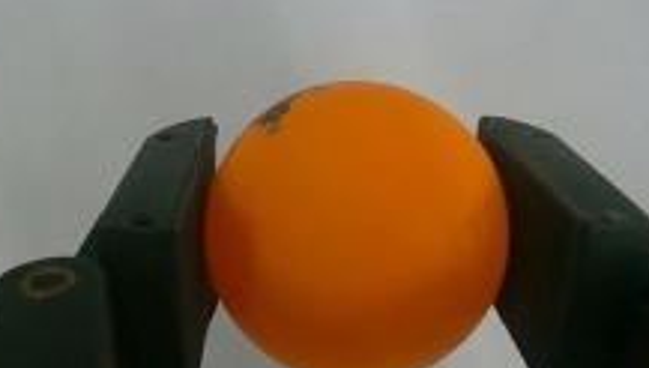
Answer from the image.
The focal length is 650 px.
the camera and the spot at pixel (518, 151) more than 0.06 meters apart? Write 1 for yes and 0 for no. Answer: 1
Checking: how far is the spot at pixel (360, 222) from my camera right now? Answer: The spot at pixel (360, 222) sits about 0.082 meters away.
how far is the spot at pixel (429, 252) from the spot at pixel (360, 222) in real life Answer: It's about 0.009 meters.
Which object lies further away from the lens, the spot at pixel (4, 124) or the spot at pixel (276, 124)? Answer: The spot at pixel (4, 124), I'd say.
Kindly provide the distance between the spot at pixel (198, 246) and the spot at pixel (545, 88). Answer: About 0.118 meters, straight-line.
Taking 0.05 meters as the threshold, is the spot at pixel (198, 246) beyond it from the camera? Write 1 for yes and 0 for no. Answer: 1
